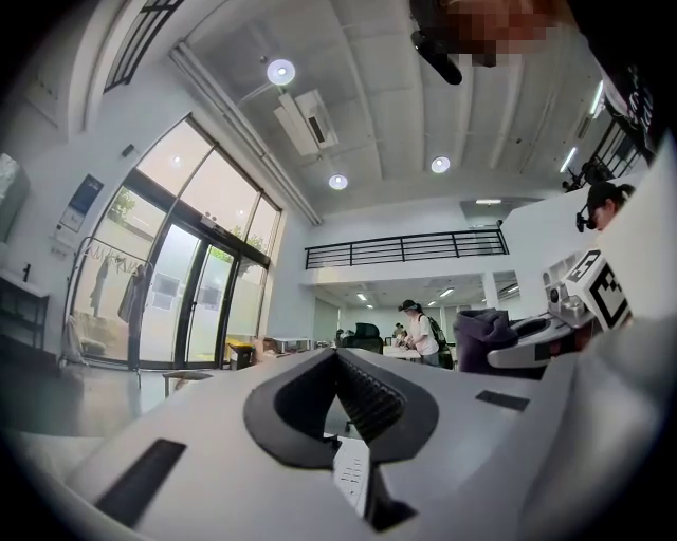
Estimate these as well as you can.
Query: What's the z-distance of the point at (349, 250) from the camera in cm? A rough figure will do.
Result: 467 cm
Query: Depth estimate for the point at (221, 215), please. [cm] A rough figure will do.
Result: 267 cm
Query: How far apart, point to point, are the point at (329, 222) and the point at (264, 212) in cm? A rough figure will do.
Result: 216 cm
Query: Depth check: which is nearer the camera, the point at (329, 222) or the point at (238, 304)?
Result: the point at (238, 304)
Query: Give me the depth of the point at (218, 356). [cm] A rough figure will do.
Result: 239 cm
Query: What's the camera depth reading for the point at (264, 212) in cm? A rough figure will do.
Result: 387 cm
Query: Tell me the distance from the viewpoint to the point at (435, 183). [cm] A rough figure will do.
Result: 423 cm
